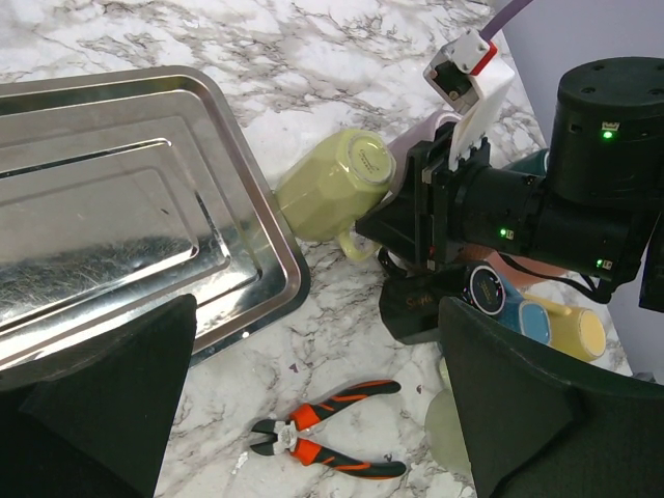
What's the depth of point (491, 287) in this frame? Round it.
38 cm
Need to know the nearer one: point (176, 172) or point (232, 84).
point (176, 172)
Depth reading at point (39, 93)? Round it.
32 cm
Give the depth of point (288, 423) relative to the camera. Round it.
35 cm
